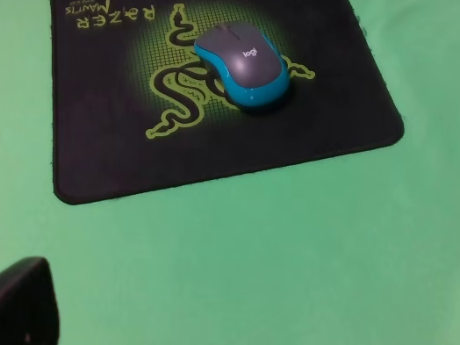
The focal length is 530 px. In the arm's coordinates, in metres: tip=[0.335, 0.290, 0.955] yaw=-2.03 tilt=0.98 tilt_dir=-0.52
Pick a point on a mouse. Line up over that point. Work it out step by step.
Mouse: at (251, 68)
Where the gripper would land: below the image
Offset right in the image ≈ 0.012 m
Offset up in the image ≈ 0.244 m
Image right, in the arm's axes = (cos(yaw), sin(yaw)) = (cos(-2.03), sin(-2.03)) = (-0.443, -0.896)
Image up, in the arm's axes = (-sin(yaw), cos(yaw)) = (0.896, -0.443)
Move = offset right × image right + offset up × image up = 0.012 × (-0.443, -0.896) + 0.244 × (0.896, -0.443) = (0.213, -0.119) m
New position = tip + move = (0.335, 0.290) + (0.213, -0.119) = (0.548, 0.171) m
Length of the move = √(0.213² + (-0.119)²) = 0.244 m
Lined up before moving (within 0.02 m)? 0.244 ≥ 0.02, so no
